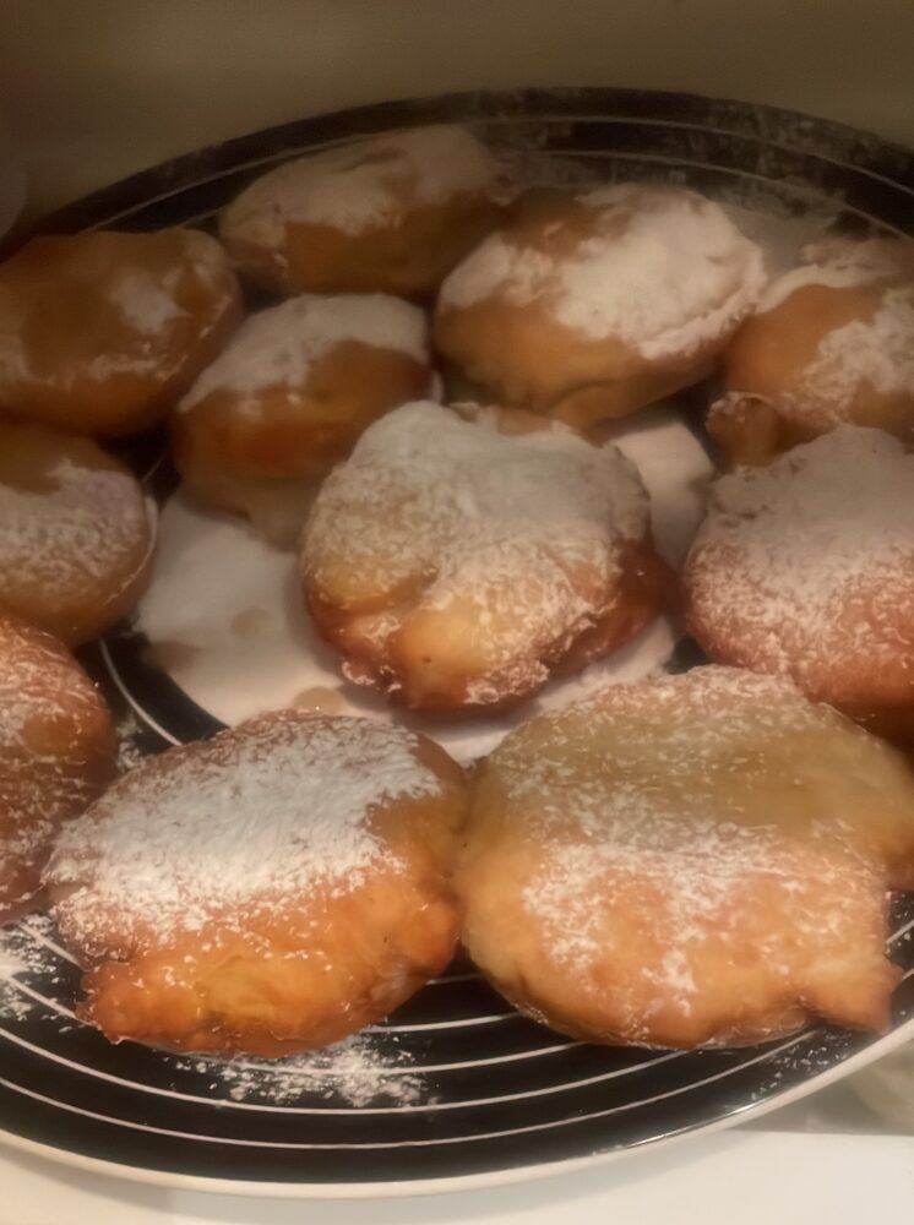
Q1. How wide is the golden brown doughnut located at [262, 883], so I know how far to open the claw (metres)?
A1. 0.080m

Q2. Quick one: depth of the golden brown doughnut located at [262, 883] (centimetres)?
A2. 35.3cm

